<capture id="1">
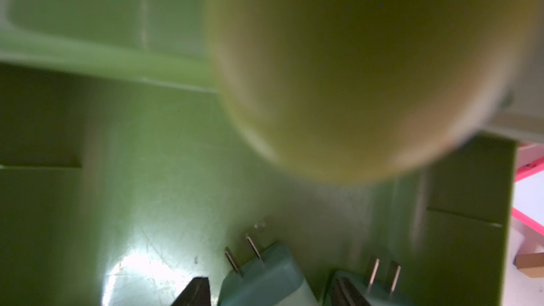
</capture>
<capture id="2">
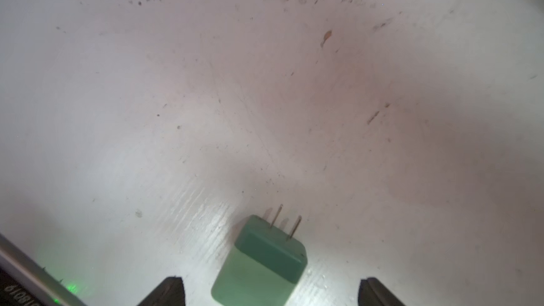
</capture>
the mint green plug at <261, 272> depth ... 114 mm
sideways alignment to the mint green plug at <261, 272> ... left 9 mm
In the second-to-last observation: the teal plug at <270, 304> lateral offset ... left 3 mm
